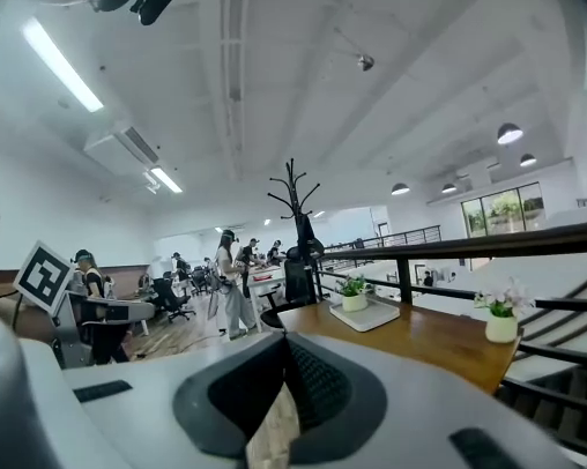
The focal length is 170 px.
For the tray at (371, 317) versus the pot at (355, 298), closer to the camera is the tray.
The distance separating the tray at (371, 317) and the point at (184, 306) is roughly 15.2 feet.
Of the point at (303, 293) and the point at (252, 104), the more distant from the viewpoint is the point at (252, 104).
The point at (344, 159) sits 15.6 feet from the camera.
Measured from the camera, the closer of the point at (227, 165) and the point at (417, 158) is the point at (227, 165).
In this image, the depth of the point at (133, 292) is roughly 10.1 feet.
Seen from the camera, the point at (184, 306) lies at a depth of 12.3 feet.
